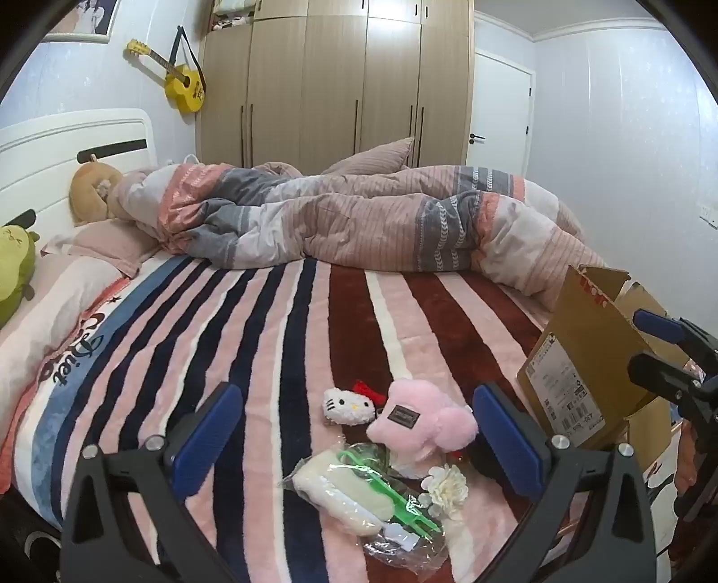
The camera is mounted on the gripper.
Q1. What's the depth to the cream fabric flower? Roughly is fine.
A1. 20 cm

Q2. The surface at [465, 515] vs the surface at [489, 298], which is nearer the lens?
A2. the surface at [465, 515]

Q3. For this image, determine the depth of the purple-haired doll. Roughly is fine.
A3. not in the image

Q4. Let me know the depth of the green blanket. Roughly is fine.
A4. no green blanket visible

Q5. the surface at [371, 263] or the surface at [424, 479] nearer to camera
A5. the surface at [424, 479]

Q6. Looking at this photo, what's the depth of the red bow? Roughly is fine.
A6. 29 cm

